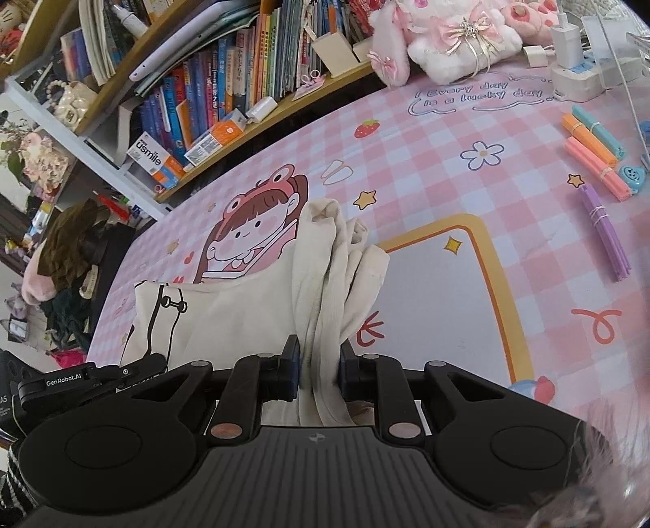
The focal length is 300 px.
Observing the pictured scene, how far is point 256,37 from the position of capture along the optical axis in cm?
41.8

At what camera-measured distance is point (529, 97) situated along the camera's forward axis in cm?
23.0

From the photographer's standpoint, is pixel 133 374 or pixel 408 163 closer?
pixel 133 374

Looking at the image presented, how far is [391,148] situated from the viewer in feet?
1.025

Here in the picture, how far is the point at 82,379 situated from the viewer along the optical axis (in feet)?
0.585

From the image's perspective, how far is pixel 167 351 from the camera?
0.231 metres

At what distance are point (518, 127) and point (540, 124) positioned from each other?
26 mm

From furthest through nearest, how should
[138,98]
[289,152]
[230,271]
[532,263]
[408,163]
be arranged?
[138,98] > [289,152] > [230,271] > [408,163] > [532,263]

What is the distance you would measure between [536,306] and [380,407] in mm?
149

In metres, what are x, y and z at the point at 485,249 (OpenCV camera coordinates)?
(0.121, -0.015, 0.192)

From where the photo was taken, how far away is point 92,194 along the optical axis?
0.713 m

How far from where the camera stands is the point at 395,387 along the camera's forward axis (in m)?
0.074

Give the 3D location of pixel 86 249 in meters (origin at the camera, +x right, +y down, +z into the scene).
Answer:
(-0.655, -0.060, 0.687)

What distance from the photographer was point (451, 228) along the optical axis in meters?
0.218

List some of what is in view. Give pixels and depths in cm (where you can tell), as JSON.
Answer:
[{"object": "white charger", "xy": [569, 61]}, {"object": "pink checked desk mat", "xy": [447, 171], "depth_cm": 25.0}, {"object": "cream garment", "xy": [244, 309]}]

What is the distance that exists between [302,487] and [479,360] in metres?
0.156

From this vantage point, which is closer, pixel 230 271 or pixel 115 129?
pixel 230 271

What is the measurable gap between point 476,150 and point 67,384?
16.12 inches
